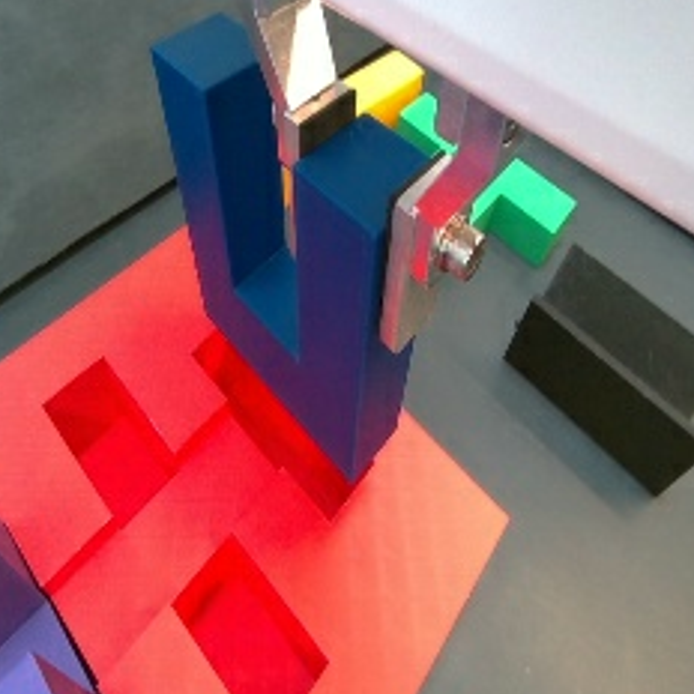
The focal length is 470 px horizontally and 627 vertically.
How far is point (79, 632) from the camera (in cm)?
19.7
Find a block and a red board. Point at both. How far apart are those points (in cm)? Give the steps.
Block: at (632, 378), depth ≈ 28.5 cm
Red board: at (210, 599), depth ≈ 24.0 cm
Difference across the image ≈ 26.1 cm
Depth difference = 28.5 - 24.0 = 4.5 cm
Distance = sqrt(difference across the image^2 + depth difference^2) = sqrt(26.1^2 + 4.5^2) = 26.5 cm
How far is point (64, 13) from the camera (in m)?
0.333
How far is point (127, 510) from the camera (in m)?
0.257
